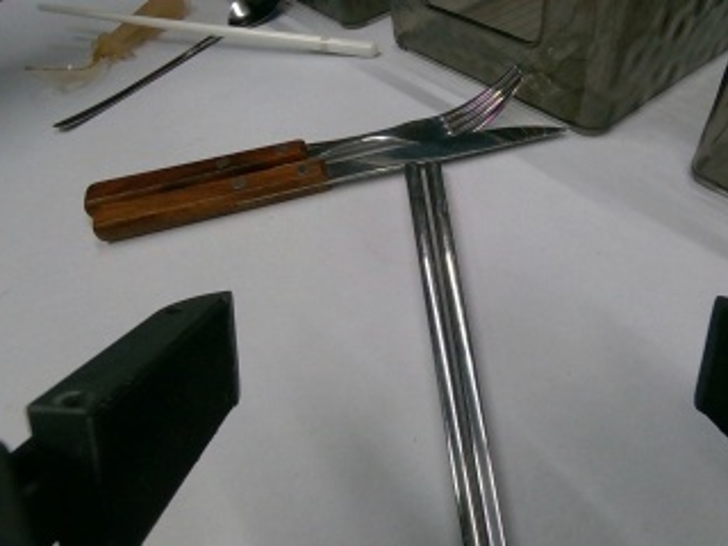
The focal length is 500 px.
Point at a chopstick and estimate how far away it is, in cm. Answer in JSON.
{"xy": [472, 465], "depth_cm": 13.1}
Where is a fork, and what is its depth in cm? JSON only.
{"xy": [467, 119], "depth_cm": 23.1}
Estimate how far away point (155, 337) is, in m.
0.073
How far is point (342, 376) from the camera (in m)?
0.153
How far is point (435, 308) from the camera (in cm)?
16.6
